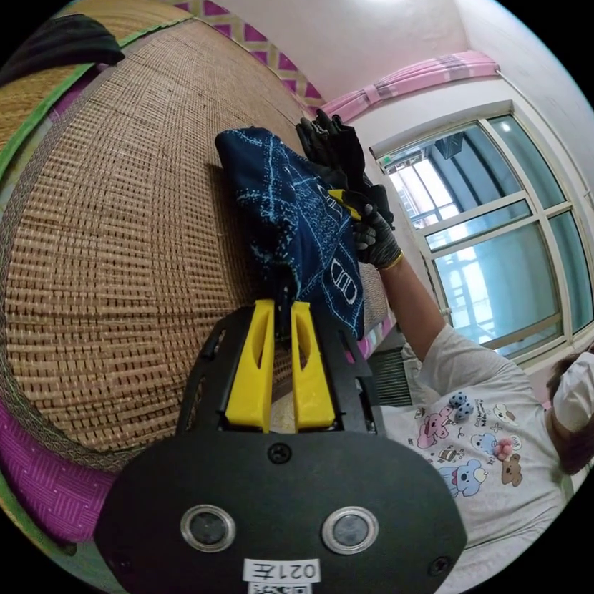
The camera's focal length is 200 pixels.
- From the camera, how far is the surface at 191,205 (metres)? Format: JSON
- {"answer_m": 0.16}
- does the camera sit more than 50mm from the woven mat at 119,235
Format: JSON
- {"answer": true}
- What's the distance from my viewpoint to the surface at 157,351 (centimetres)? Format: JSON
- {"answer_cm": 11}
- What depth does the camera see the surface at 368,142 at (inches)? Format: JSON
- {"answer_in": 55}
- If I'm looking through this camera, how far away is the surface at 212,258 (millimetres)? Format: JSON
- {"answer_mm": 171}
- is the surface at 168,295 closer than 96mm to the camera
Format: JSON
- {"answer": false}
